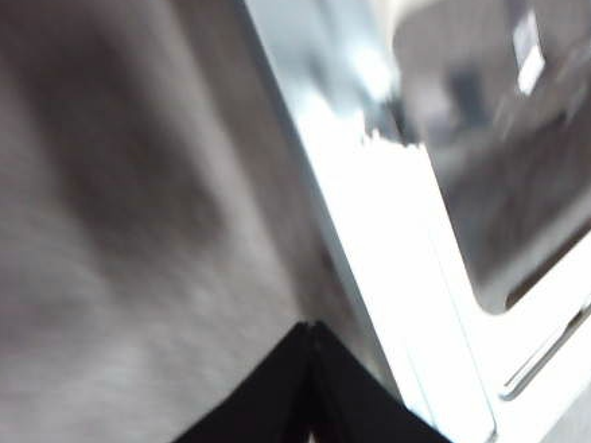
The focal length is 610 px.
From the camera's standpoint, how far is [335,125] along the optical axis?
12.6 cm

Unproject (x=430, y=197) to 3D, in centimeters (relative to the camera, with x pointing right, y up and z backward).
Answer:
(3.1, 0.6, -14.0)

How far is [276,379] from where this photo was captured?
0.10 m

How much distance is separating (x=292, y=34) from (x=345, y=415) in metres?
0.07

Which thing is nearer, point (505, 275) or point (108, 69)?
point (108, 69)

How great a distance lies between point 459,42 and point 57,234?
0.14 m

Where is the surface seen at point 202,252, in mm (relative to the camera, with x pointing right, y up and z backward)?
(-23, -8, -155)

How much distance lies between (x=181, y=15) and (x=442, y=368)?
0.10 m

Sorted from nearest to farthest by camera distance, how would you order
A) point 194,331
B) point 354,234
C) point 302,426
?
point 302,426
point 354,234
point 194,331

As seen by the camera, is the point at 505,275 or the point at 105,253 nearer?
the point at 105,253

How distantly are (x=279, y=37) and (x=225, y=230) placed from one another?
5.7 centimetres

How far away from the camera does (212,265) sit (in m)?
0.16

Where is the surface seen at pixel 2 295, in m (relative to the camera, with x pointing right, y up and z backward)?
(-0.061, -0.015, -0.130)

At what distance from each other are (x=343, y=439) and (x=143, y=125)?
89 mm

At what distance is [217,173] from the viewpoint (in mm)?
155

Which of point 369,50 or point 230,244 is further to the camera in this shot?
point 230,244

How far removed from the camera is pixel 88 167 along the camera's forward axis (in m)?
0.14

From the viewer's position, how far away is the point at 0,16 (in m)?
0.12

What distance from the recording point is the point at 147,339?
149mm

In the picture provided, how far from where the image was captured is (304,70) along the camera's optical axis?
0.12m

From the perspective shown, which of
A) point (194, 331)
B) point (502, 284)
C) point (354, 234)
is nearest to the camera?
point (354, 234)

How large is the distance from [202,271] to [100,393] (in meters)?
0.04

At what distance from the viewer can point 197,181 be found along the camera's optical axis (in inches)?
5.97
